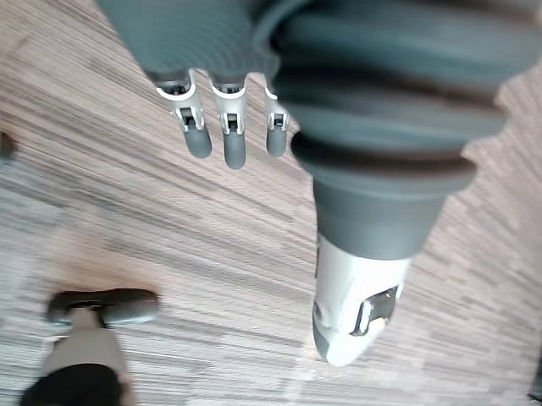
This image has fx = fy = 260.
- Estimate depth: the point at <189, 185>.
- I'd estimate 0.594 meters.
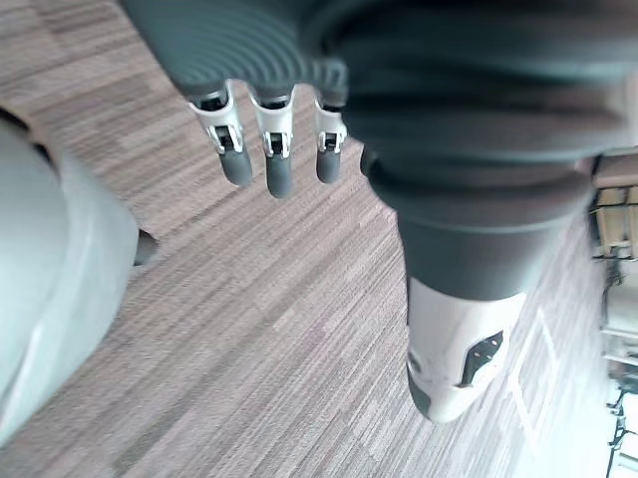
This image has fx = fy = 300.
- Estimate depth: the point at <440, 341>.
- I'd estimate 0.099 meters.
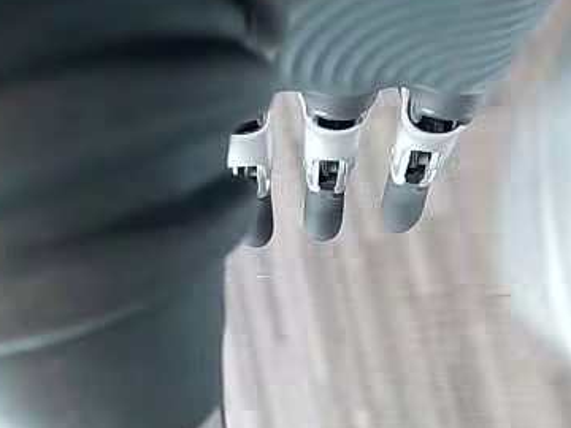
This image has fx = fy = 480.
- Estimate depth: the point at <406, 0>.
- I'd estimate 0.079 meters.
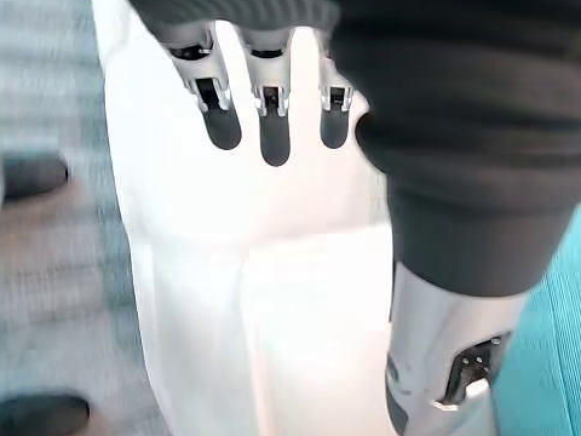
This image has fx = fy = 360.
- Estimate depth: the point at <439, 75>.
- I'd estimate 0.049 meters.
